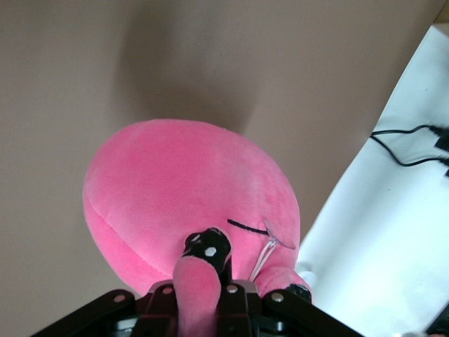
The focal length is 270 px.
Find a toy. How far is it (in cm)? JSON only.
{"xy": [183, 196], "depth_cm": 19.5}
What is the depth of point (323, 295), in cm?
64.9
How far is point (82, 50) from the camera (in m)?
0.363
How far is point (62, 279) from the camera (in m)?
0.490
